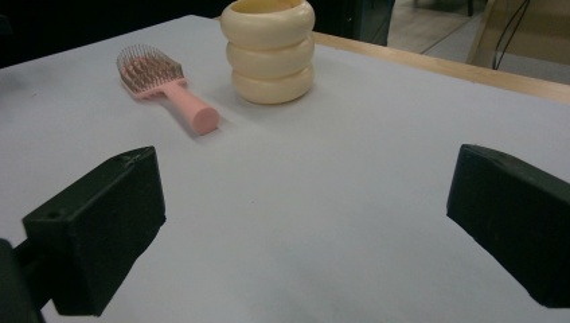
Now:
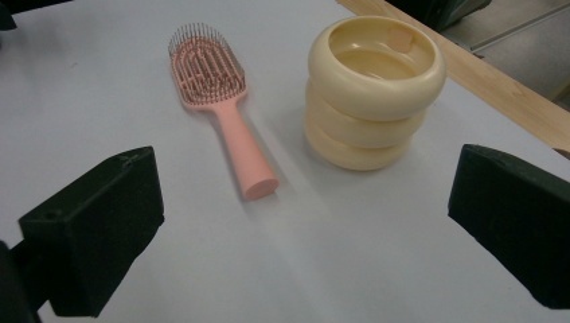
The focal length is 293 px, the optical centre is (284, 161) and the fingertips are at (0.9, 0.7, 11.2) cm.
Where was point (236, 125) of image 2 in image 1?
[179, 92]
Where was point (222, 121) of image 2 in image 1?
[168, 93]
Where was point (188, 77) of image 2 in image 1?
[136, 77]
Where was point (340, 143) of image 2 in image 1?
[263, 82]
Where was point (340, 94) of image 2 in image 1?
[247, 32]
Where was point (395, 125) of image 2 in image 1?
[296, 49]
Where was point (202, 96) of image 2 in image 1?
[149, 83]
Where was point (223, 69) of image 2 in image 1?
[163, 64]
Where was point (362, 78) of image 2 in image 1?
[258, 17]
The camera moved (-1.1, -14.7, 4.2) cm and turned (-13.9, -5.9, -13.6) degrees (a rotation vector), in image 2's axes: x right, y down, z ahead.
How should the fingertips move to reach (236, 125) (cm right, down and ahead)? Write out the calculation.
Match in image 1: (179, 92)
Lens distortion: small
Without the rotation = (179, 92) rotated by (13.9, 5.9, 13.6) degrees = (232, -7)
Disparity in y = -7 - 125 = -132 px
Pixels from centre = -7 - 161 = -168 px
Depth = (focal length × move down - pixels from centre × move ahead) / disparity = (293 × (-14.7) - (-168) × 4.2) / (-132) = (-4307.1 - (-705.6)) / (-132) = -3601.5 / (-132) = 27.3 cm
Right of the camera = (x - centre x) × depth / focal length = (236 - 284) × 27.3 / 293 = -4.5 cm
Down from the camera = (y - centre y) × depth / focal length = (125 - 161) × 27.3 / 293 = -3.4 cm
From the fingertips = (right, down, depth) - fingertips = (-4.5, -3.4, 27.3) - (0.9, 0.7, 11.2) = (-5.4, -4.1, 16.1) cm
If I closed now, would that point be between the fingertips? no
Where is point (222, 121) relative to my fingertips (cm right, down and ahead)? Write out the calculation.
Match in image 1: (168, 93)
Lens distortion: small
Without the rotation = (168, 93) rotated by (13.9, 5.9, 13.6) degrees = (221, -8)
Disparity in y = -8 - 121 = -129 px
Pixels from centre = -8 - 161 = -169 px
Depth = (focal length × move down - pixels from centre × move ahead) / disparity = (293 × (-14.7) - (-169) × 4.2) / (-129) = (-4307.1 - (-709.8)) / (-129) = -3597.3 / (-129) = 27.9 cm
Right of the camera = (x - centre x) × depth / focal length = (222 - 284) × 27.9 / 293 = -5.9 cm
Down from the camera = (y - centre y) × depth / focal length = (121 - 161) × 27.9 / 293 = -3.8 cm
From the fingertips = (right, down, depth) - fingertips = (-5.9, -3.8, 27.9) - (0.9, 0.7, 11.2) = (-6.8, -4.5, 16.7) cm
If I closed now, would that point be between the fingertips? no
